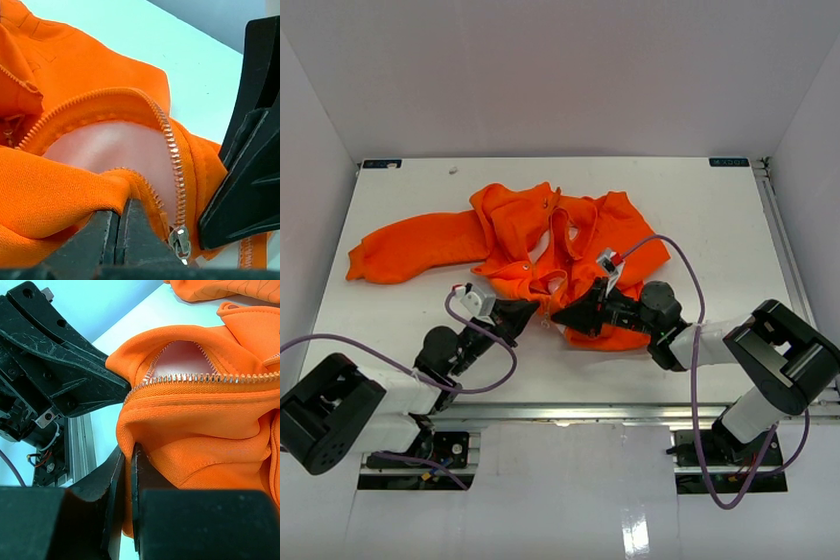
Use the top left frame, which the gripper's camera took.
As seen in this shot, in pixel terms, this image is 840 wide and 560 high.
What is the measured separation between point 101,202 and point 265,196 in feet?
0.299

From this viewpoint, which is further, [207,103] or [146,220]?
[207,103]

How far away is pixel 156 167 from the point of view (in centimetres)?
16.3

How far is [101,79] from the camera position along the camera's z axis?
0.447 meters

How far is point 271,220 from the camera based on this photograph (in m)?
0.180

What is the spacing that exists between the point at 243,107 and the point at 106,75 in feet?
0.919

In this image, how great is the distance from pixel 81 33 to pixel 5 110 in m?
0.203

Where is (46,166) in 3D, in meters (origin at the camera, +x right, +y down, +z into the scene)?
(-0.033, 0.009, 0.133)

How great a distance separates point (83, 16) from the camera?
66.5cm

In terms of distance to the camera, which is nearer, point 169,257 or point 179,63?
point 169,257

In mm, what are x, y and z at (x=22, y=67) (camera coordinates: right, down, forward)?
(-116, -71, 376)

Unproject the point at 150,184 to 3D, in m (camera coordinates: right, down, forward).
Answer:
(0.004, 0.019, 0.162)

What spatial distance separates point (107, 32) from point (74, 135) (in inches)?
19.00

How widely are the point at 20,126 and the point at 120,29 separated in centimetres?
39.0

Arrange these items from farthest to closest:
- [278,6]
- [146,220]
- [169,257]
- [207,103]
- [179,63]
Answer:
1. [179,63]
2. [207,103]
3. [278,6]
4. [146,220]
5. [169,257]

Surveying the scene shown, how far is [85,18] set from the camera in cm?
66.1

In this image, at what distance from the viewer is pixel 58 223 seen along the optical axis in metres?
0.124

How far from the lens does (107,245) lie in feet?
0.311

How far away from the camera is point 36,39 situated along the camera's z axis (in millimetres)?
443

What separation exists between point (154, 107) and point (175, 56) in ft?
1.597

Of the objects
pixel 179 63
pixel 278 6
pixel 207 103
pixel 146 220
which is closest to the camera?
pixel 146 220

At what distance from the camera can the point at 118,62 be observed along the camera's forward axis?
482 millimetres

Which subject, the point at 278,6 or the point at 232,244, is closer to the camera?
the point at 232,244
